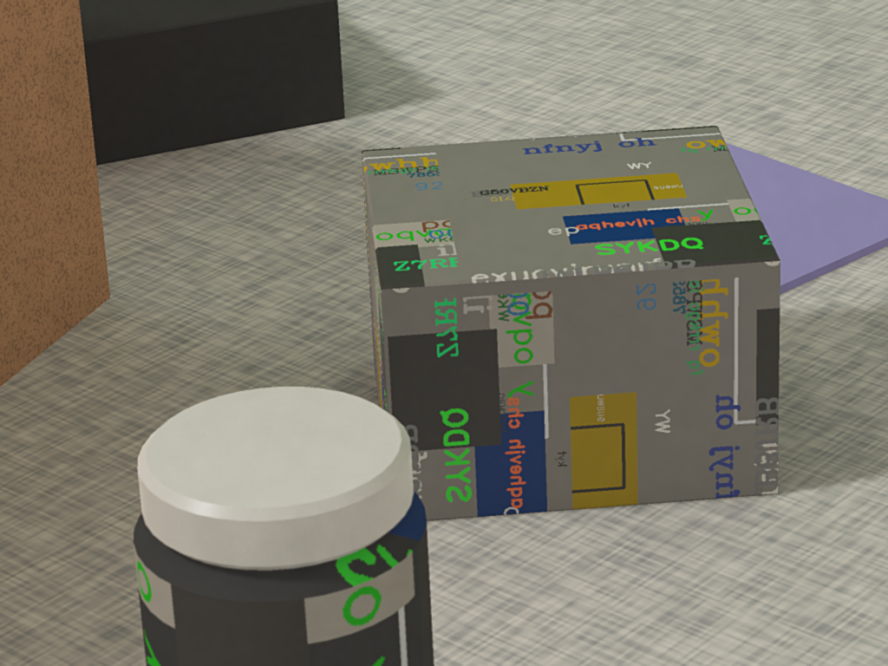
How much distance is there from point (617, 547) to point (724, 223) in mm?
96

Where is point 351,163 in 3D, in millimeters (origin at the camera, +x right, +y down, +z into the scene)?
(-34, -63, 1017)

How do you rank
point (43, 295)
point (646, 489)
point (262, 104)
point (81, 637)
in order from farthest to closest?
point (262, 104) → point (43, 295) → point (646, 489) → point (81, 637)

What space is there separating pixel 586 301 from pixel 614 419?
0.04m

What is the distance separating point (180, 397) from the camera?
851mm

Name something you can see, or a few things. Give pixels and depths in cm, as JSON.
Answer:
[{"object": "jar", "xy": [282, 535], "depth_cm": 57.0}]

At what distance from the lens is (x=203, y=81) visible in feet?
3.37

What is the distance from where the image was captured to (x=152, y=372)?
2.846ft

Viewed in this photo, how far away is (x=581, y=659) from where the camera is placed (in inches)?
27.84

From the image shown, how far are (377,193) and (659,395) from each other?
4.13 inches

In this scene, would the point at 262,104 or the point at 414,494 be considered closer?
the point at 414,494

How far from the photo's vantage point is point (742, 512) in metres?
0.77

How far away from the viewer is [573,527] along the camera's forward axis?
76.8cm

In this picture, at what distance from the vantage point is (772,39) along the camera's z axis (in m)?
1.12

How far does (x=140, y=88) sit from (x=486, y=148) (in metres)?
0.23

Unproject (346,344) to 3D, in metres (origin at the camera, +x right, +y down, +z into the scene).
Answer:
(-0.031, 0.004, 0.880)

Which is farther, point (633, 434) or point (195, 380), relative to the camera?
point (195, 380)

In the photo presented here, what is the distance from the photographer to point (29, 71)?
852 millimetres
